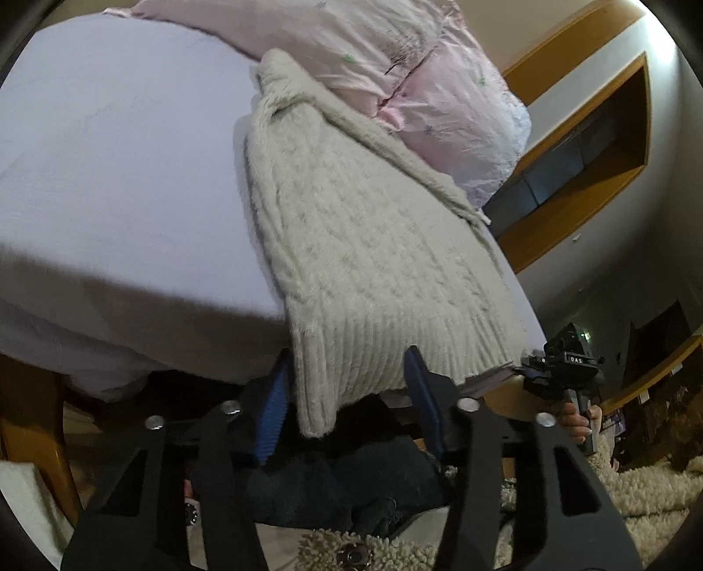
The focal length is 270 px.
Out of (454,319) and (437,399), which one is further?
(454,319)

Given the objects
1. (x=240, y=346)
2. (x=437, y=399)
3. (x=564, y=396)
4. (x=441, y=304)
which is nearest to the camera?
(x=437, y=399)

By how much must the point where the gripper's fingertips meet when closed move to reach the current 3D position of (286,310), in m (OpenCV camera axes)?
(-0.027, -0.025, -0.021)

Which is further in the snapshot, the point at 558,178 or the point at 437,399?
the point at 558,178

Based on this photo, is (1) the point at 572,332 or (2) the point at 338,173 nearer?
(2) the point at 338,173

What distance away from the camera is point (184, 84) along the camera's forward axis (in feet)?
0.459

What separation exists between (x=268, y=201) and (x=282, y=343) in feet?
0.228

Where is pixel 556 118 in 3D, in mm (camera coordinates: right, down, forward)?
(862, -710, 725)

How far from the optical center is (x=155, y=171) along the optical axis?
0.307 ft

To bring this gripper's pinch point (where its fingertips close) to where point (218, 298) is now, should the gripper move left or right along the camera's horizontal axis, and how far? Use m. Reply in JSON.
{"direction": "left", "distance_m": 0.050}

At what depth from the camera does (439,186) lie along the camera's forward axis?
14.90 inches

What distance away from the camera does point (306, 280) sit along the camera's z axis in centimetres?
11.8

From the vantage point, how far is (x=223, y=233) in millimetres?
108

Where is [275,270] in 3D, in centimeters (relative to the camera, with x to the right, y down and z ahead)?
(-3.4, -0.7, 11.5)

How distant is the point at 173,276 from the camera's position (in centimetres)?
8.4

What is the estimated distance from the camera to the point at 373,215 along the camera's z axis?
7.73 inches

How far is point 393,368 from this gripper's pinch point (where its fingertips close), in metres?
0.025

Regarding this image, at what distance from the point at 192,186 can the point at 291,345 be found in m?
0.090

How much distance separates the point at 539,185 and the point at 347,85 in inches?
73.10

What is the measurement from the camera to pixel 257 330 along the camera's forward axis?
107 millimetres

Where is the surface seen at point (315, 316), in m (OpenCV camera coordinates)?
(-0.016, 0.012, 0.112)

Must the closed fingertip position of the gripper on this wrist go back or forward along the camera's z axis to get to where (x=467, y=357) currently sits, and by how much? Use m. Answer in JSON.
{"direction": "forward", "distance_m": 0.055}

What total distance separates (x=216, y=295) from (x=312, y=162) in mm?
127

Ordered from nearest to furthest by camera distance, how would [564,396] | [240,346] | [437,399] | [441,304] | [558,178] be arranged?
1. [437,399]
2. [240,346]
3. [441,304]
4. [564,396]
5. [558,178]

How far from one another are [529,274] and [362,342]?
2.296 meters

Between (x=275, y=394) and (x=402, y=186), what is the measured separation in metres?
0.273

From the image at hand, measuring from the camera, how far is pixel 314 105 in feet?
0.763
